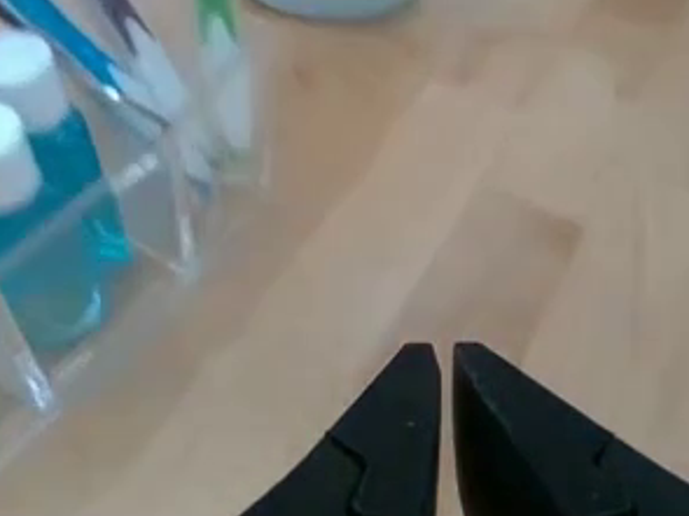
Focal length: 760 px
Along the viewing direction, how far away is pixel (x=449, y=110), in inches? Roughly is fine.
14 inches
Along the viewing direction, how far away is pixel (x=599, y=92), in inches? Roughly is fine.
14 inches
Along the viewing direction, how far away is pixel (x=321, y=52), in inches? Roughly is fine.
14 inches
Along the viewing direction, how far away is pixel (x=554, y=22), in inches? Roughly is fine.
15 inches
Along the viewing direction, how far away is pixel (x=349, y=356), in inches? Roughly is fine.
10 inches
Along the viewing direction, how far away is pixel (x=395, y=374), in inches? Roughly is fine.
4 inches
